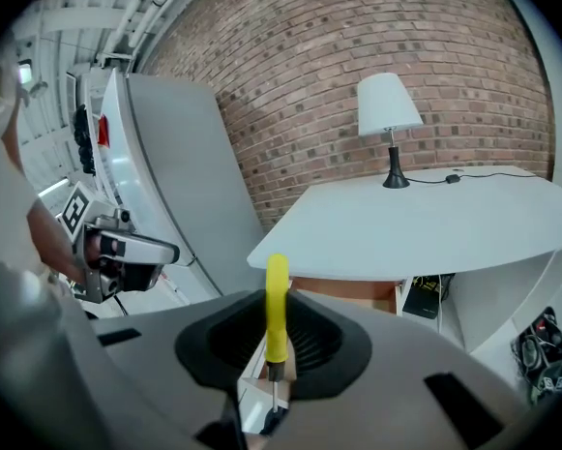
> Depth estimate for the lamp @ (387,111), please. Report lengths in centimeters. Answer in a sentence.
Seen from the camera, the lamp @ (387,111) lies at a depth of 29.0 centimetres.
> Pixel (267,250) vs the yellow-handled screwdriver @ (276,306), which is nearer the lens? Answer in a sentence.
Of pixel (267,250) and the yellow-handled screwdriver @ (276,306), the lower depth value goes to the yellow-handled screwdriver @ (276,306).
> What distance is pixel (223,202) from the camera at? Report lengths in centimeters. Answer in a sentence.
Judging by eye, pixel (223,202) is 72.7 centimetres from the camera.
